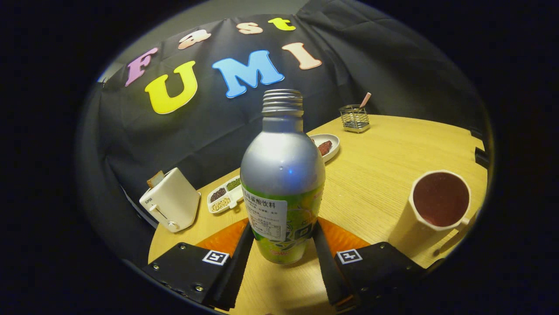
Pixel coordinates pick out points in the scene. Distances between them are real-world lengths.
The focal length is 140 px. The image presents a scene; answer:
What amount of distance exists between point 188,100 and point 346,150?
2.234 feet

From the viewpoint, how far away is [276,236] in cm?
10.2

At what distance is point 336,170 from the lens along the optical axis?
0.339 metres

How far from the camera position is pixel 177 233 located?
292 millimetres

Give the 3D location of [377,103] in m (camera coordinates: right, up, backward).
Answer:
(0.560, 0.409, -0.660)

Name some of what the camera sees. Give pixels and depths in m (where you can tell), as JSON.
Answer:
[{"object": "table", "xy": [393, 148], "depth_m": 0.318}, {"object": "small plate", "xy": [326, 145], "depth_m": 0.435}, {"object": "wire holder", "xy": [355, 117]}]

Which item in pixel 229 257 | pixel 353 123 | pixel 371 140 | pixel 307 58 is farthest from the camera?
pixel 307 58

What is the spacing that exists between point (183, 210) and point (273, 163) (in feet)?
1.240

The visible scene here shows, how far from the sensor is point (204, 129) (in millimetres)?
544

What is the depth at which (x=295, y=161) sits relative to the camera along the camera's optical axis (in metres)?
0.083

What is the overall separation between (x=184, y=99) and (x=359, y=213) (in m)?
0.765

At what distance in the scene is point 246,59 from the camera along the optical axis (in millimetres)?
519

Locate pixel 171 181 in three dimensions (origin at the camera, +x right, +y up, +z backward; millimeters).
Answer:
(-329, -61, -320)

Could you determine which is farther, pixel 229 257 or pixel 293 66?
pixel 293 66

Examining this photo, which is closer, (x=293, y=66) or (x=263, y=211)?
(x=263, y=211)

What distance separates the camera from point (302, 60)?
0.613 metres

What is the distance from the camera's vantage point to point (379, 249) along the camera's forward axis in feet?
0.207

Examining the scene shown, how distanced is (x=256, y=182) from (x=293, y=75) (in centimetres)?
77.6
